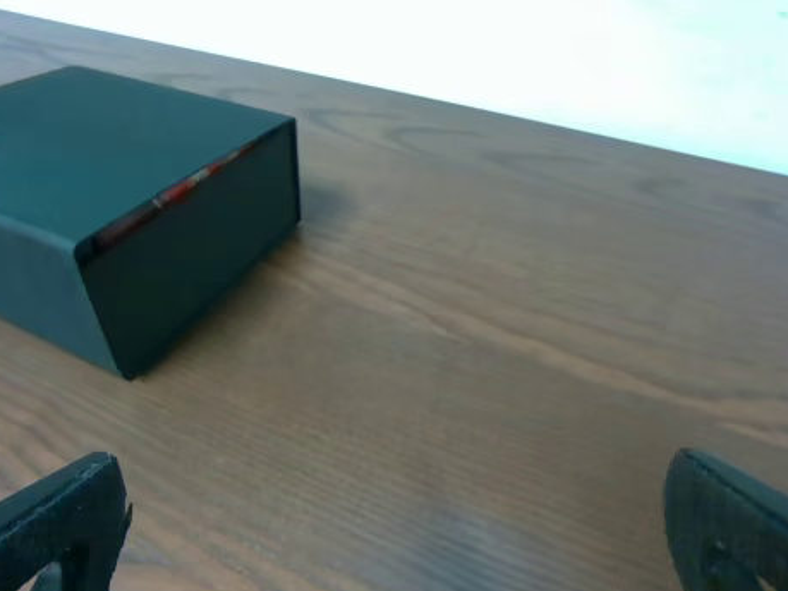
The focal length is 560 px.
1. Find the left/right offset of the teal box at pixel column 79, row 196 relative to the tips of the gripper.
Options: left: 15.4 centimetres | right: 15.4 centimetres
left: 15.4 centimetres
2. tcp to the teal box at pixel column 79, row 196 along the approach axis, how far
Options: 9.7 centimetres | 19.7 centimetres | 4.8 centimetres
19.7 centimetres
